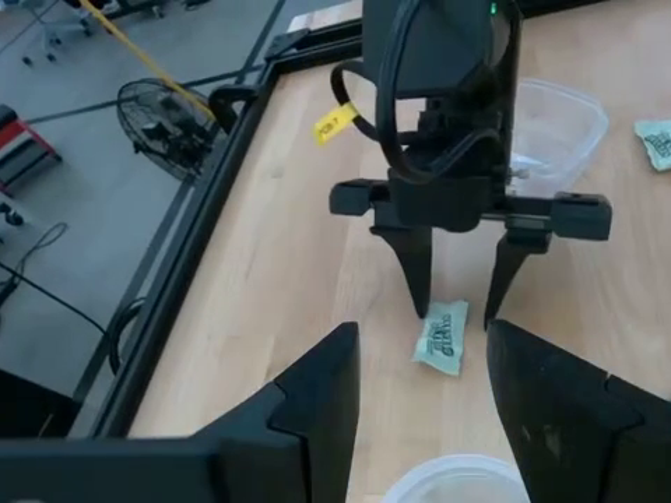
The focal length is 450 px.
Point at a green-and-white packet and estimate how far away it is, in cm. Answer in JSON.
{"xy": [441, 340], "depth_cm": 32.4}
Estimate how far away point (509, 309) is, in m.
0.326
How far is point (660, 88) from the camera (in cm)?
41.5
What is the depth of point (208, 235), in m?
0.477
